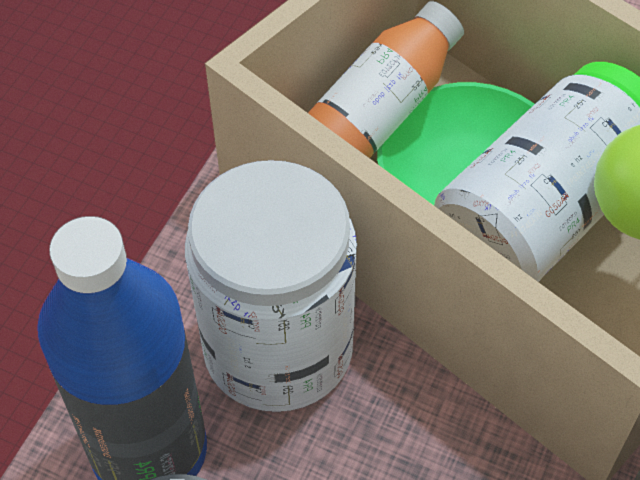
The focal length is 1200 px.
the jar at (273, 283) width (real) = 8.4 cm
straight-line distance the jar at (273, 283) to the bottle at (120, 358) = 8.8 cm
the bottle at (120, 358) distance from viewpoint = 53.1 cm
